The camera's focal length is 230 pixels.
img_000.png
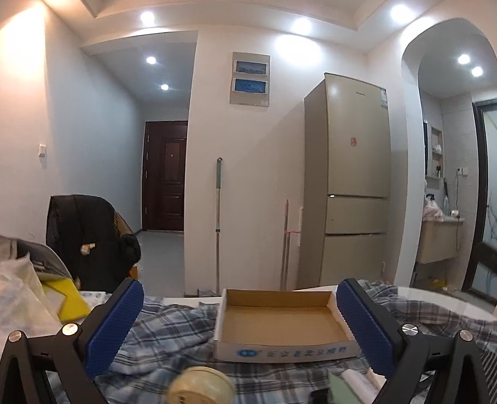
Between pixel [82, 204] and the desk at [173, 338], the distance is 1.3 m.
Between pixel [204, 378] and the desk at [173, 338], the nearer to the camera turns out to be pixel [204, 378].
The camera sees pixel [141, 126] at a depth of 3.9 m.
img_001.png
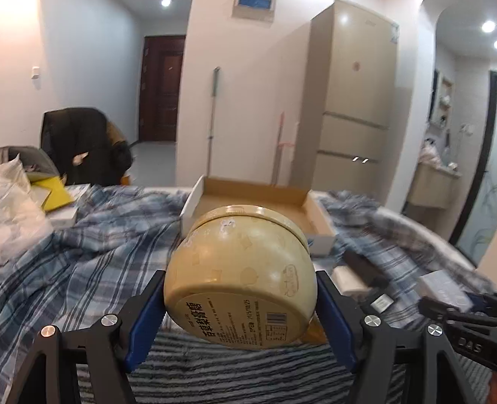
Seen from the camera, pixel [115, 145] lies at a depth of 1.3 m.
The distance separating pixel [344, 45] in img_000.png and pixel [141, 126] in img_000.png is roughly 3.7 m.
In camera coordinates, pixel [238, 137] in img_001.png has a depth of 1.8 m.
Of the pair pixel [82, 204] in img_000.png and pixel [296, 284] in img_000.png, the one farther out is pixel [296, 284] in img_000.png.
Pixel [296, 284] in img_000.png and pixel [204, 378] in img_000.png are 1.8 m apart.
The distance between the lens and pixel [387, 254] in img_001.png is 0.4 m.
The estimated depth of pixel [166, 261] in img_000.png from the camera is 2.7 m.
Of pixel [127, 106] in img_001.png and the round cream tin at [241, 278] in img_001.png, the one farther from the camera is pixel [127, 106] in img_001.png.
